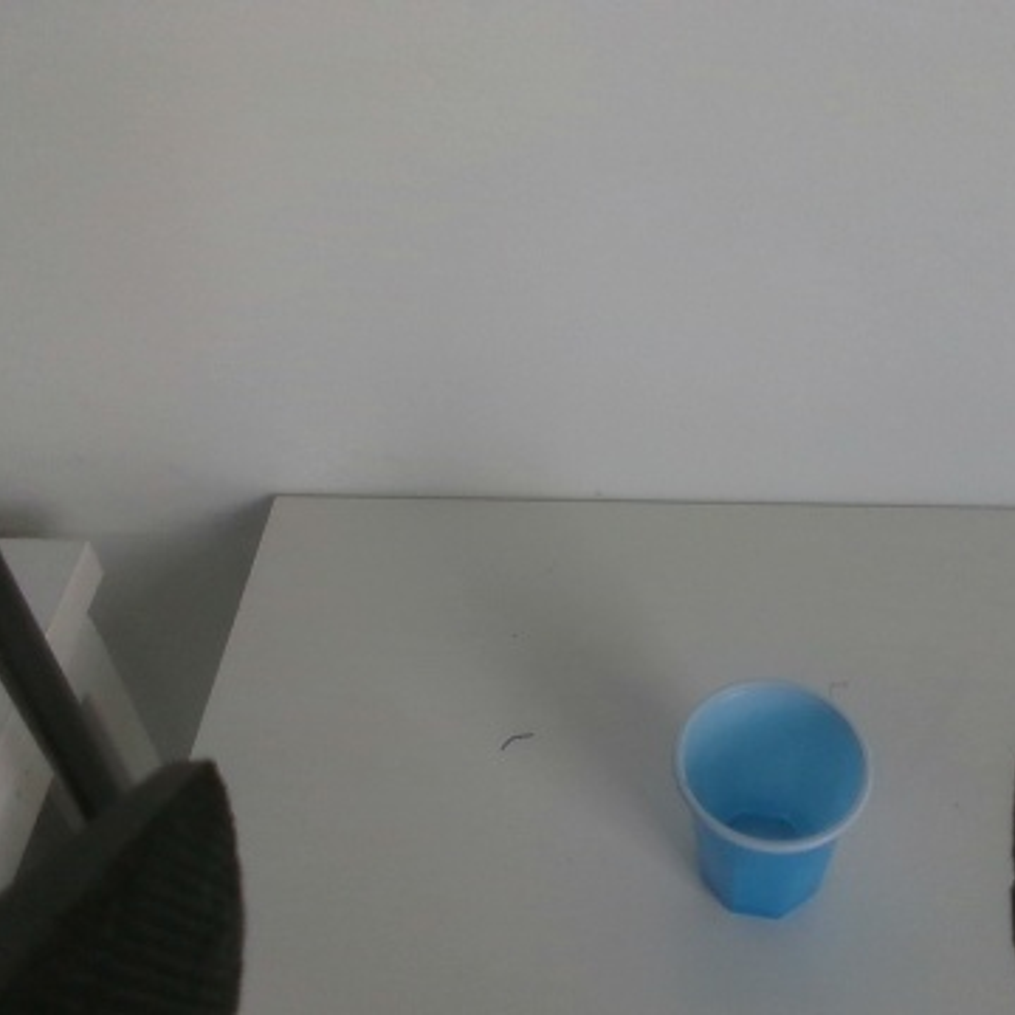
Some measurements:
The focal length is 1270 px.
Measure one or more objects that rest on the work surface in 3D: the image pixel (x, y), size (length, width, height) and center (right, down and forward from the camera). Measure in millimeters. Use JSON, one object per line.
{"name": "blue plastic cup", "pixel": [768, 773], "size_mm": [68, 65, 77], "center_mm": [98, 120, 481]}

